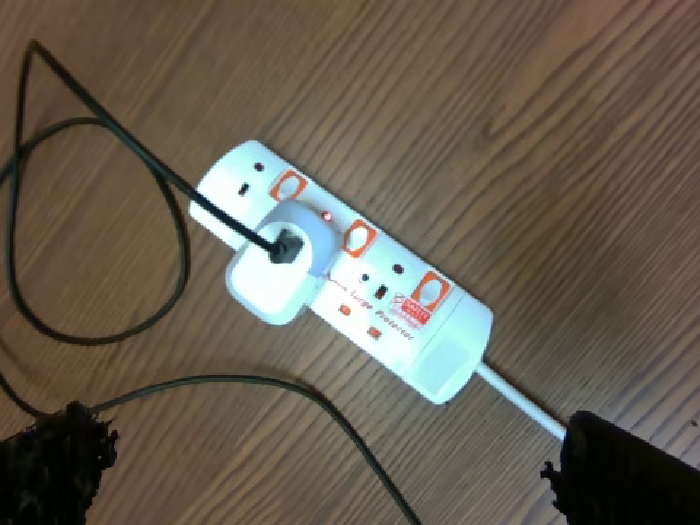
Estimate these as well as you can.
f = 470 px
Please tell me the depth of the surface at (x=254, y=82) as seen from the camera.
12.7 in.

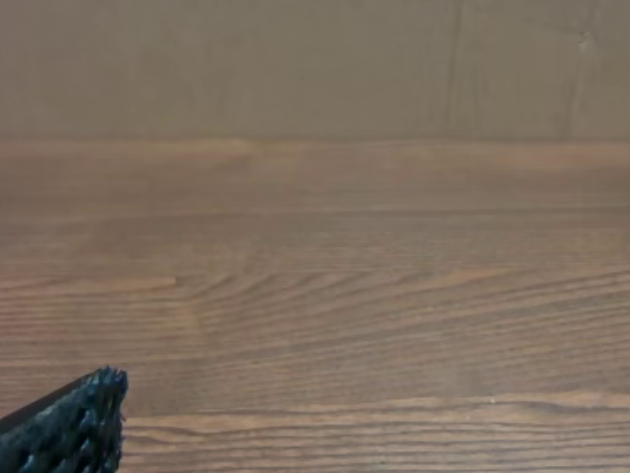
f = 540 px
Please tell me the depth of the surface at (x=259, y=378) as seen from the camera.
12.7 in.

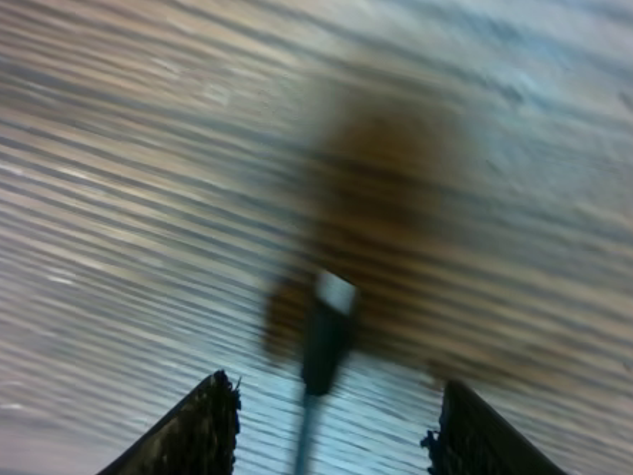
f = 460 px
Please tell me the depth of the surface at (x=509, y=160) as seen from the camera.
3.8 in.

